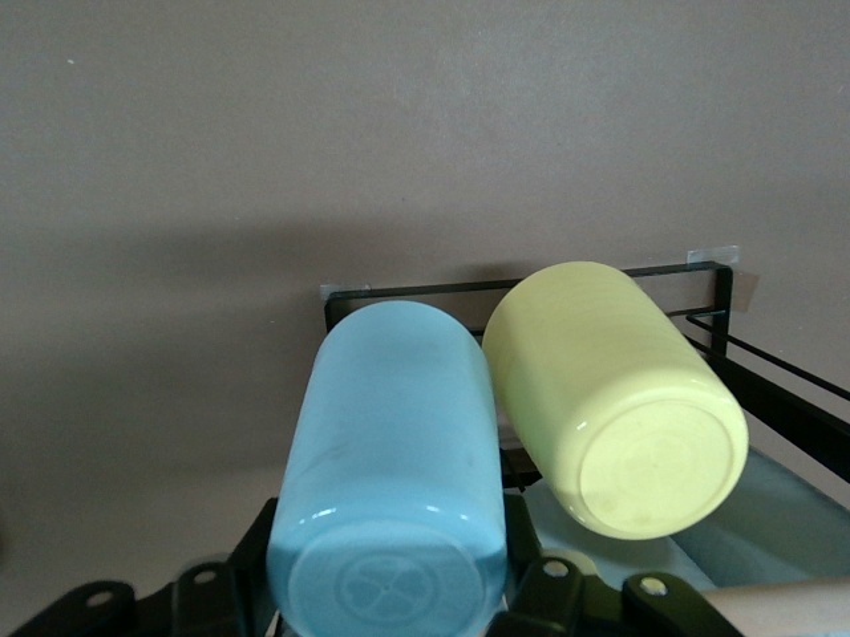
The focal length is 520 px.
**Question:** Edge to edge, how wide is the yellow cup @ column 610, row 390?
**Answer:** About 5.8 cm, judging by the image.

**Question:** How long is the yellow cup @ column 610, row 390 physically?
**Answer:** Looks like 10.0 cm.

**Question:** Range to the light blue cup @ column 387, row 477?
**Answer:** I'd say 11.8 cm.

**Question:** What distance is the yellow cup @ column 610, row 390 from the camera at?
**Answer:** 13.5 cm.

